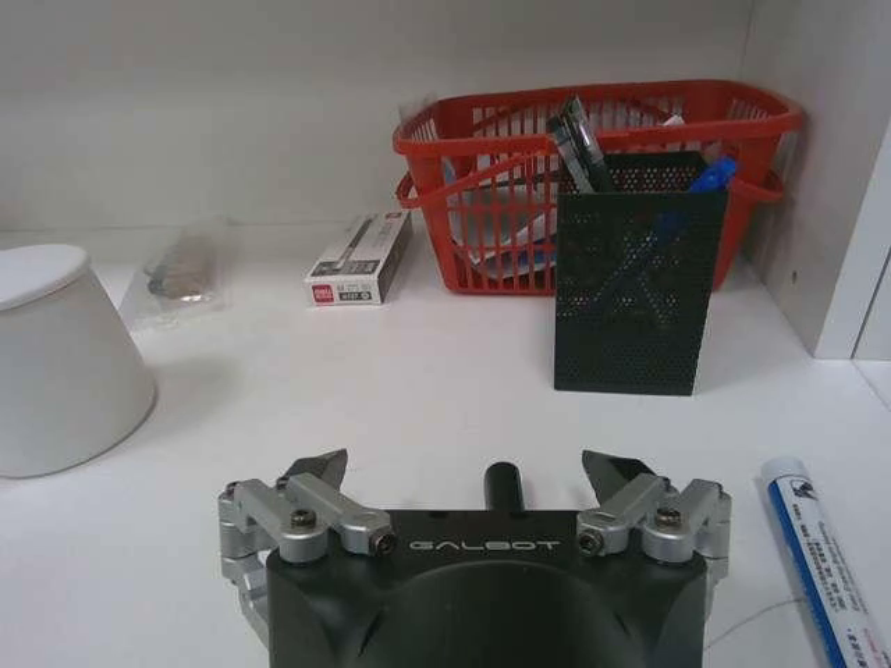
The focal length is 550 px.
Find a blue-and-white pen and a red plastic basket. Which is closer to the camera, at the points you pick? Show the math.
Blue-and-white pen: pixel (822, 557), depth ≈ 18.8 cm
Red plastic basket: pixel (643, 138), depth ≈ 30.1 cm
Comparison: 18.8 < 30.1
Answer: blue-and-white pen
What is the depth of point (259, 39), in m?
0.495
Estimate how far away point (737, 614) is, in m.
0.187
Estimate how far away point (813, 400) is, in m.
0.273
